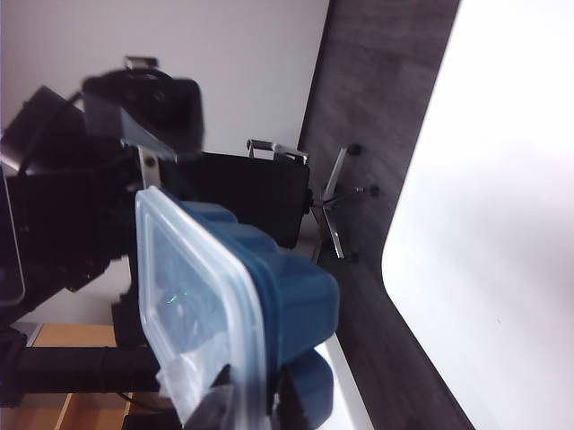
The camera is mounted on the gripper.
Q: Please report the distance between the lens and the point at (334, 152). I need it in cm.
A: Maybe 289.3 cm.
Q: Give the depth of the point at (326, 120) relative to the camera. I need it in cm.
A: About 316.1 cm.
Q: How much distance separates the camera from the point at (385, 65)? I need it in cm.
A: It's about 226.0 cm away.
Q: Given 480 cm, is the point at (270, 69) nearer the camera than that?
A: Yes
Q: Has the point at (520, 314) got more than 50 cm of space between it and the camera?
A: No
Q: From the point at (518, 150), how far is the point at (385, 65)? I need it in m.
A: roughly 2.104 m
